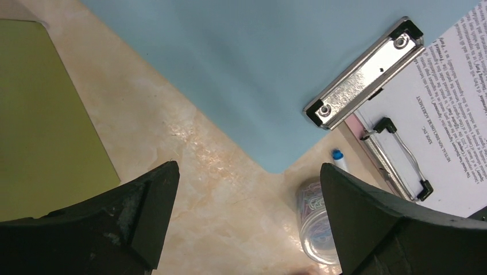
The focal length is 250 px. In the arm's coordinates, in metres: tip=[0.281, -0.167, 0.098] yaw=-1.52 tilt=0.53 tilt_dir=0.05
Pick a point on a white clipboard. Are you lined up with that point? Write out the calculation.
White clipboard: pixel (453, 103)
Going straight down, the gripper lands at: (247, 134)
Offset right in the image ≈ 0.174 m
Offset up in the image ≈ 0.026 m
Image right, in the arm's axes = (cos(yaw), sin(yaw)) = (cos(-1.52), sin(-1.52)) = (0.051, -0.999)
Image up, in the arm's axes = (-sin(yaw), cos(yaw)) = (0.999, 0.051)
Move = offset right × image right + offset up × image up = 0.174 × (0.051, -0.999) + 0.026 × (0.999, 0.051) = (0.035, -0.172) m
Target = tip + move = (0.281, -0.167) + (0.035, -0.172) = (0.316, -0.339) m
Length of the move = √(0.035² + (-0.172)²) = 0.176 m
Lined up (within 0.02 m)? 0.176 ≥ 0.02, so no
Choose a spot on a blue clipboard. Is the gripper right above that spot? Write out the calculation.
Blue clipboard: pixel (241, 75)
Going straight down, the gripper lands at: (247, 134)
Offset right in the image ≈ -0.006 m
Offset up in the image ≈ 0.049 m
Image right, in the arm's axes = (cos(yaw), sin(yaw)) = (cos(-1.52), sin(-1.52)) = (0.051, -0.999)
Image up, in the arm's axes = (-sin(yaw), cos(yaw)) = (0.999, 0.051)
Move = offset right × image right + offset up × image up = -0.006 × (0.051, -0.999) + 0.049 × (0.999, 0.051) = (0.049, 0.008) m
Target = tip + move = (0.281, -0.167) + (0.049, 0.008) = (0.330, -0.159) m
Length of the move = √(0.049² + 0.008²) = 0.050 m
Lined up (within 0.02 m)? 0.050 ≥ 0.02, so no
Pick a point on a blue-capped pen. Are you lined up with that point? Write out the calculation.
Blue-capped pen: pixel (339, 157)
Going straight down, the gripper lands at: (247, 134)
Offset right in the image ≈ 0.086 m
Offset up in the image ≈ -0.026 m
Image right, in the arm's axes = (cos(yaw), sin(yaw)) = (cos(-1.52), sin(-1.52)) = (0.051, -0.999)
Image up, in the arm's axes = (-sin(yaw), cos(yaw)) = (0.999, 0.051)
Move = offset right × image right + offset up × image up = 0.086 × (0.051, -0.999) + (-0.026) × (0.999, 0.051) = (-0.022, -0.087) m
Target = tip + move = (0.281, -0.167) + (-0.022, -0.087) = (0.259, -0.254) m
Length of the move = √((-0.022)² + (-0.087)²) = 0.090 m
Lined up (within 0.02 m)? 0.090 ≥ 0.02, so no
